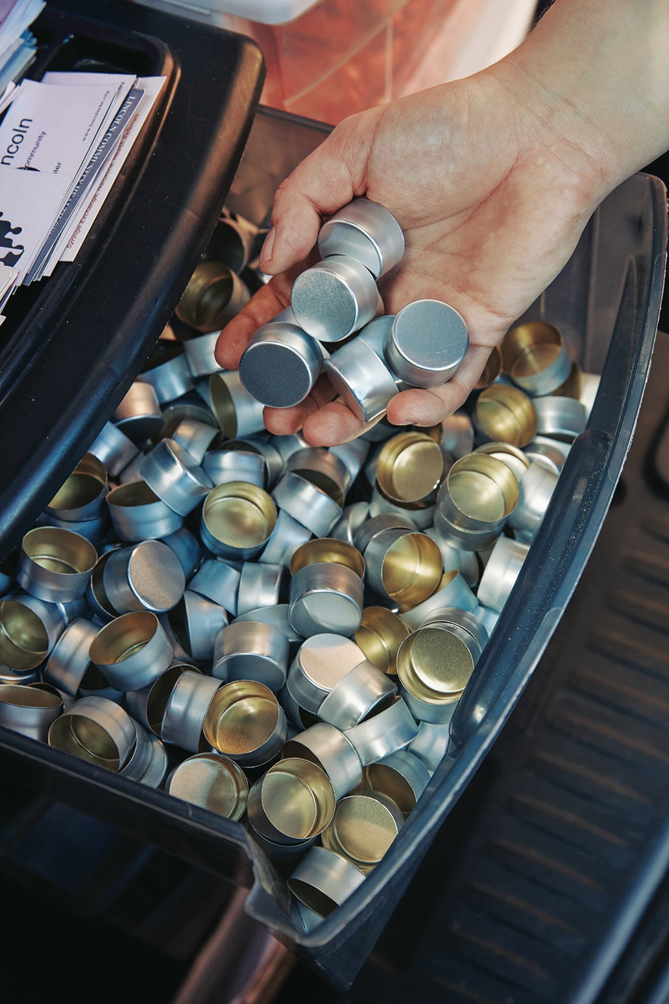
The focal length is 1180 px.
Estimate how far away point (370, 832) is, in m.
0.442
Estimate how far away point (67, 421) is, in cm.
42.0
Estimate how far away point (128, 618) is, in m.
0.470
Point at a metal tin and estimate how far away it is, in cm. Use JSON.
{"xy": [280, 363], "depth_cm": 45.5}
